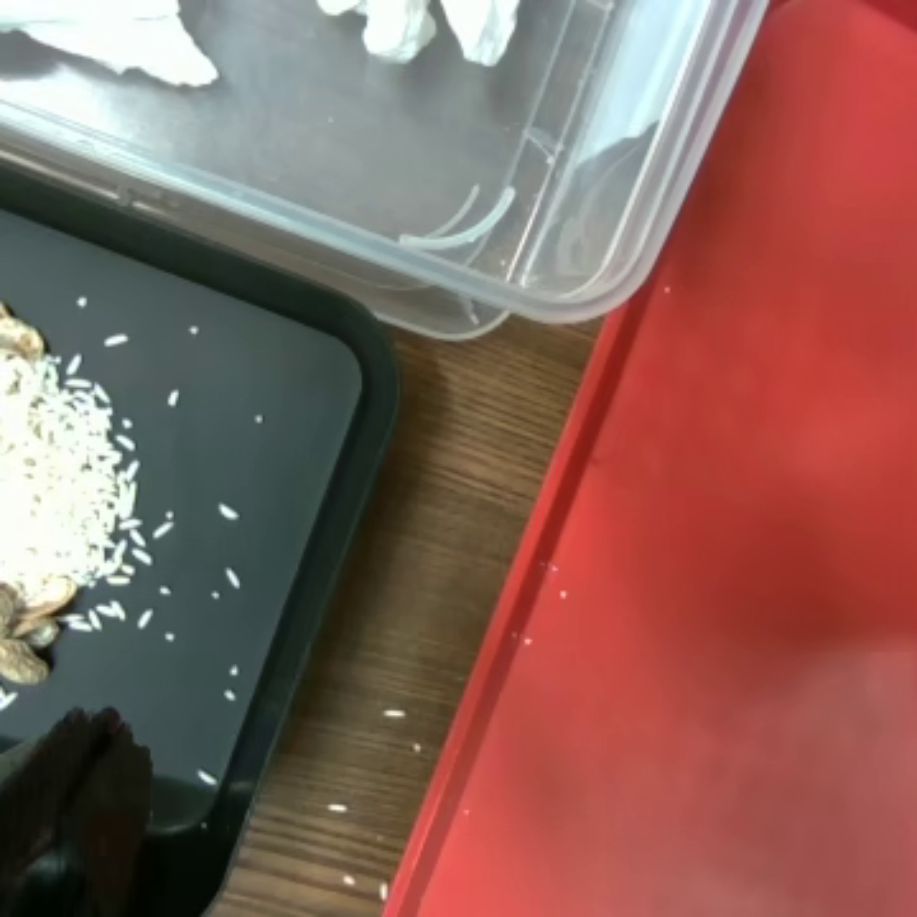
Operator: Distance between end-effector fingertips and the black tray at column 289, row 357? (in cm) Answer in JSON.
Robot: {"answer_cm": 18.3}
